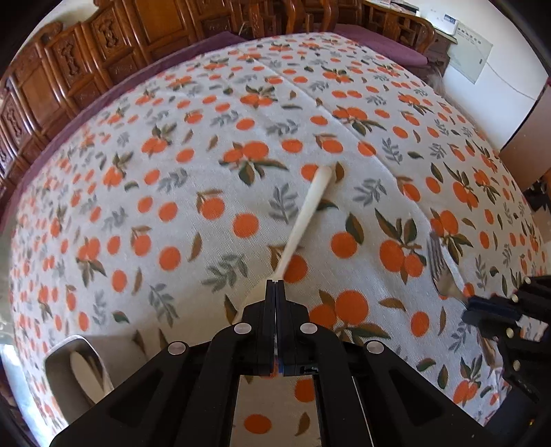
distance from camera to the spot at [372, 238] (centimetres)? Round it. I'd estimate 16 centimetres.
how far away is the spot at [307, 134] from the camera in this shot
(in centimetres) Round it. About 20 centimetres.
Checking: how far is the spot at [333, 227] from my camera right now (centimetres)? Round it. Roughly 16 centimetres.
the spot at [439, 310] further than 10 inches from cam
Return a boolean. false
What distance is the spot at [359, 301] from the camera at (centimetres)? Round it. It's about 14 centimetres away.
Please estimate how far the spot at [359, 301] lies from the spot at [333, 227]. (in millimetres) Estimated: 61 millimetres.
